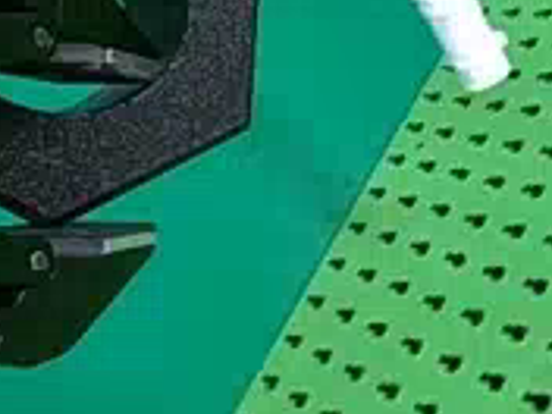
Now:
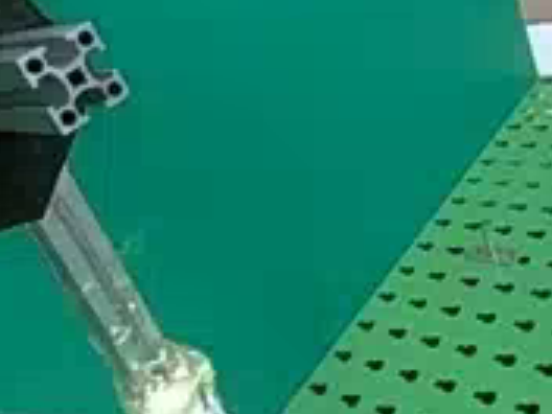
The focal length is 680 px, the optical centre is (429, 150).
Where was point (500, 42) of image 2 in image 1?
out of view
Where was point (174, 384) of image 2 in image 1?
out of view
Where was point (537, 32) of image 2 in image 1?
out of view
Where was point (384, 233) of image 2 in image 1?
out of view
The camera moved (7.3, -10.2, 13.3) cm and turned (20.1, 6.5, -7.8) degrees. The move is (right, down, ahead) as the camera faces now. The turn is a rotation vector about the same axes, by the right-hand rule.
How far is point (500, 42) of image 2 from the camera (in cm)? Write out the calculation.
In image 1: out of view, so can't triangulate
Depth ≈ 114.7 cm
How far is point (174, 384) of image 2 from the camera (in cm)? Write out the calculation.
In image 1: out of view, so can't triangulate
Depth ≈ 31.5 cm
